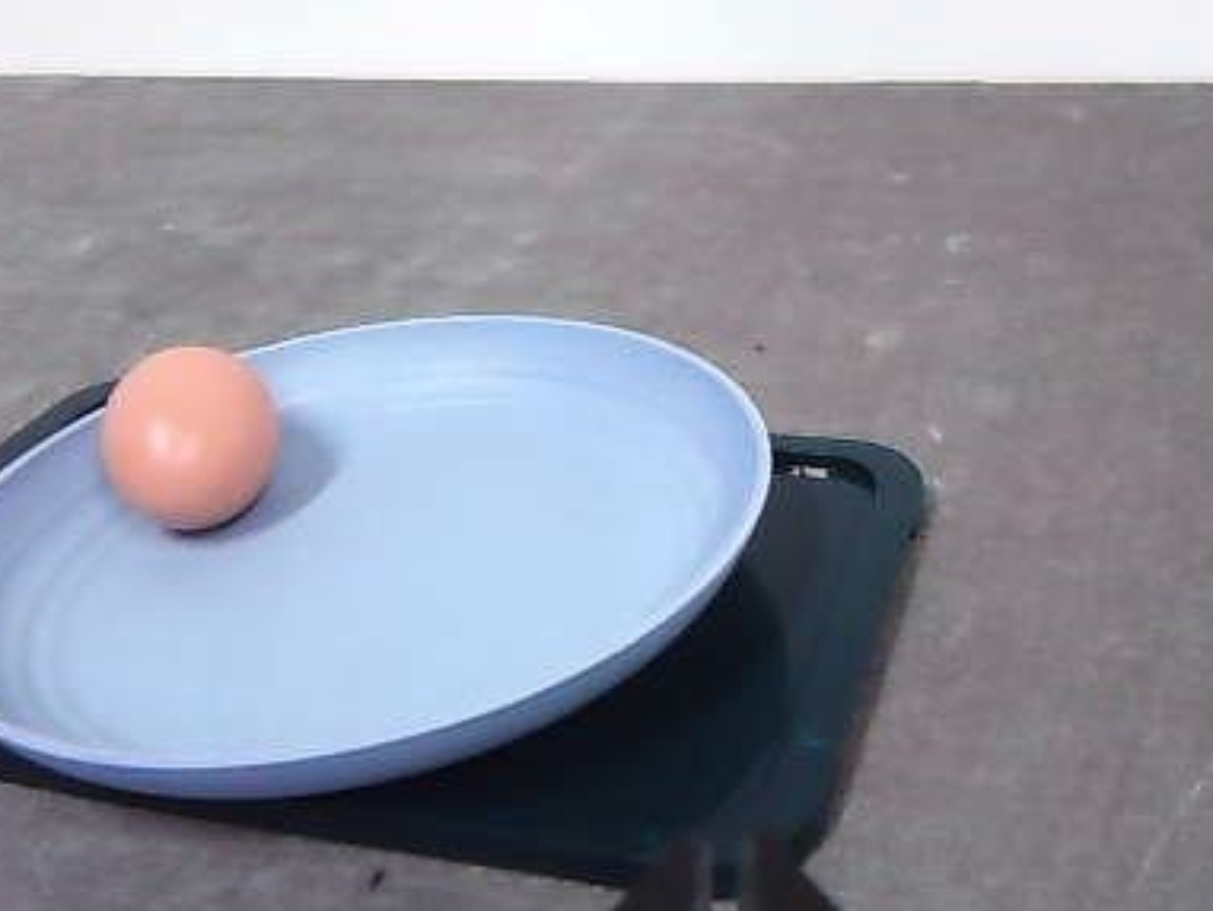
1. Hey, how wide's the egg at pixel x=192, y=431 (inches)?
1.7 in.
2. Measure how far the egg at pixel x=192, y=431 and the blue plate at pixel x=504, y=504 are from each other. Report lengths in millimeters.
79 mm.
